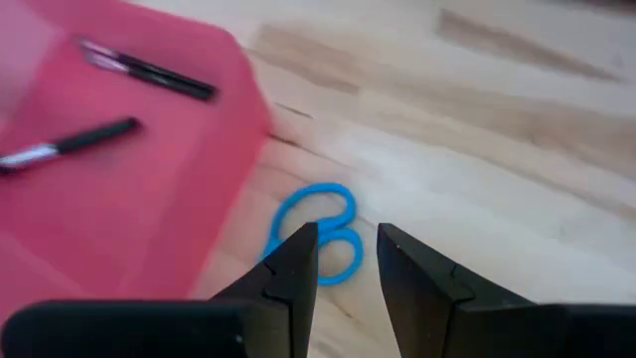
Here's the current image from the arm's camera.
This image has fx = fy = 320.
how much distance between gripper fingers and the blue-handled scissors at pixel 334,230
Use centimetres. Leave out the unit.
7.8

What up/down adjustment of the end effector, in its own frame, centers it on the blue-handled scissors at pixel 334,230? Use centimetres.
down by 3.7

